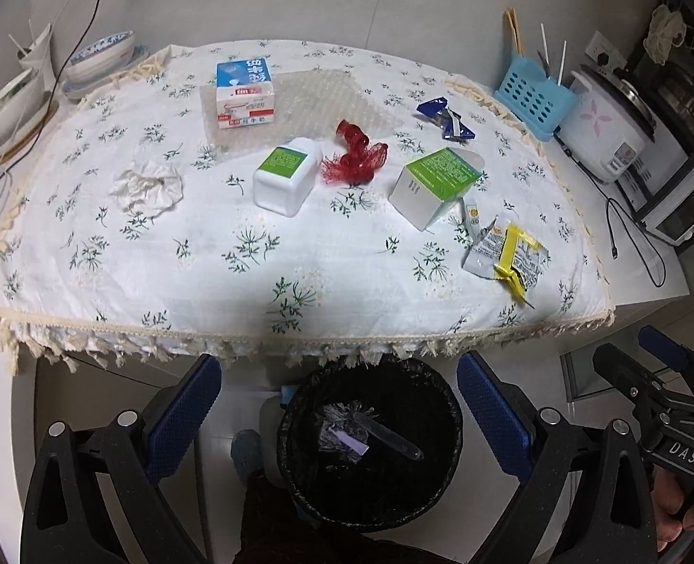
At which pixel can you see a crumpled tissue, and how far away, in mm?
[147,188], 213 mm

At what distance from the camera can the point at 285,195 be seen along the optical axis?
0.224 metres

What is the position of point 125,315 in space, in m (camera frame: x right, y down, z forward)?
(-0.174, 0.027, 0.183)

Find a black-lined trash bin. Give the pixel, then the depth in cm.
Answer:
(441, 446), 41.0 cm

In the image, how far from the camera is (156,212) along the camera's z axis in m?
0.225

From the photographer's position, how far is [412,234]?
26.8 cm

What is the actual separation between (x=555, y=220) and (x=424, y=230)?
24.4 cm

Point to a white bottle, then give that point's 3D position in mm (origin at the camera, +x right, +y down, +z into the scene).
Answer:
[285,181], at (-47, -77, 214)

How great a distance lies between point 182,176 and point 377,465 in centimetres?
59.6

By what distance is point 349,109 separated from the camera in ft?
1.120

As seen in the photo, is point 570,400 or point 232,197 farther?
point 570,400

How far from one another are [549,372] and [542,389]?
10.7 cm

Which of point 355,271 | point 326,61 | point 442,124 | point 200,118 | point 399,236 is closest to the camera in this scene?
point 355,271

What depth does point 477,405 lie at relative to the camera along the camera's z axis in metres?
0.090

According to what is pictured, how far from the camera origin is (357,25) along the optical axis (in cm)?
41.2

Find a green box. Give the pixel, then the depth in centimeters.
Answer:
[436,186], 23.5 centimeters

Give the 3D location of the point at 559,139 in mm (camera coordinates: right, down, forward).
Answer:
(501, -329, 496)

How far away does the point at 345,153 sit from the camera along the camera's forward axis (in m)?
0.282

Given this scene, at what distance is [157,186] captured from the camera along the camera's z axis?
21.7 cm

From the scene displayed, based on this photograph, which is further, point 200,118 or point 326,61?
point 326,61

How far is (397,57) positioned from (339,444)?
0.837 meters

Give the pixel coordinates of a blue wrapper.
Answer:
(448, 118)

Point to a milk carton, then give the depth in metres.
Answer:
(245, 95), 0.253 metres
